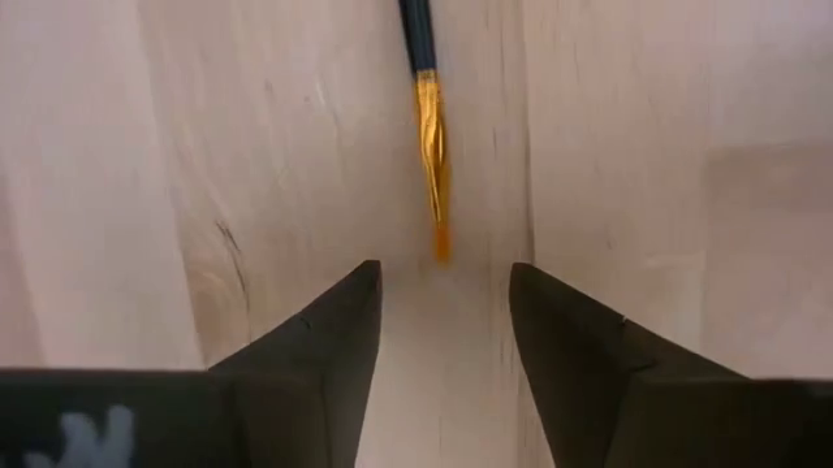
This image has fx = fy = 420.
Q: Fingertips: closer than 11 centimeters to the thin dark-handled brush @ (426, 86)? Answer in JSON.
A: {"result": true}
